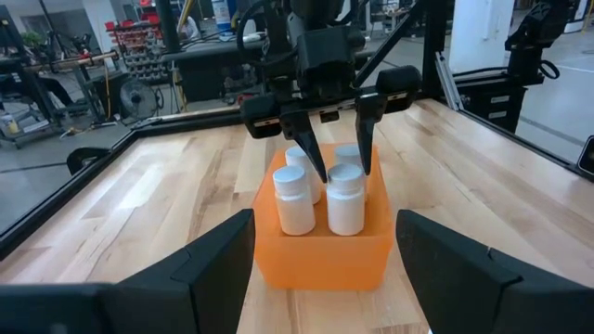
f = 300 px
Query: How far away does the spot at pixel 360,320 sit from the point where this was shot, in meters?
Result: Estimated at 0.247 m.
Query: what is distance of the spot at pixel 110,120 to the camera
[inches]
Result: 127.0 in or so.
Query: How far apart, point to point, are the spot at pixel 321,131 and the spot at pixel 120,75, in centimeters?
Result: Estimated: 318.0 cm.
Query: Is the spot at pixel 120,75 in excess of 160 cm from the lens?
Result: Yes
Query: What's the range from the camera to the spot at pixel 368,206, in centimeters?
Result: The spot at pixel 368,206 sits about 36.2 cm away.
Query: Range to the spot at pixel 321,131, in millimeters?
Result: I'd say 639 mm.
